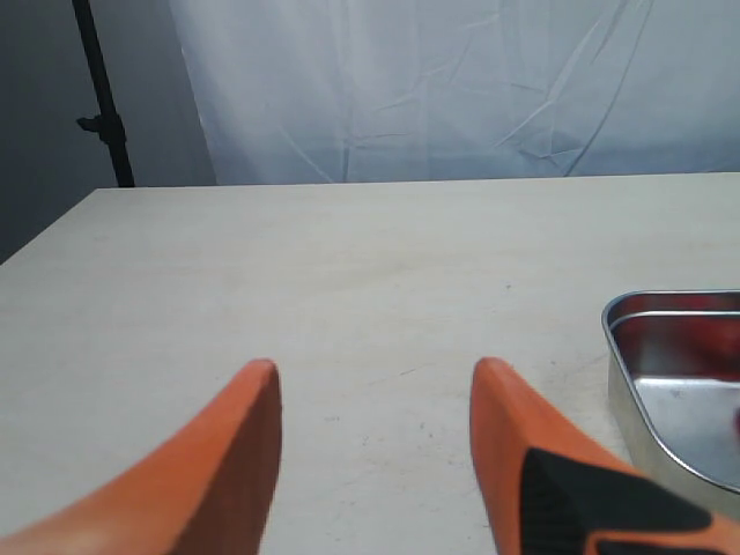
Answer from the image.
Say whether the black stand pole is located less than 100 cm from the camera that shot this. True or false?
True.
